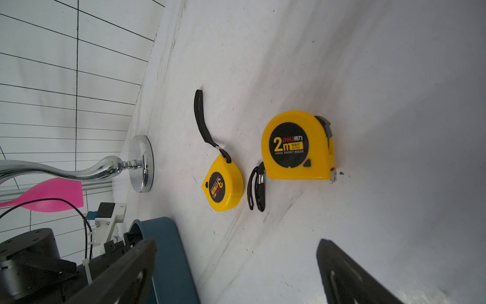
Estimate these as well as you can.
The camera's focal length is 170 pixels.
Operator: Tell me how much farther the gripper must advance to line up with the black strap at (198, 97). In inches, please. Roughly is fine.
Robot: 8 inches
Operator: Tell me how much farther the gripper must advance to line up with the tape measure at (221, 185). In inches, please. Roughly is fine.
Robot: 4 inches
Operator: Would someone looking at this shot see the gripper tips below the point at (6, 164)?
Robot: yes
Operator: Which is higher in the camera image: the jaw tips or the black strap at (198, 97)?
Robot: the black strap at (198, 97)
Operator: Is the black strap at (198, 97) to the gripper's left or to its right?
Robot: left
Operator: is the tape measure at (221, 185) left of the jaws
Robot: yes
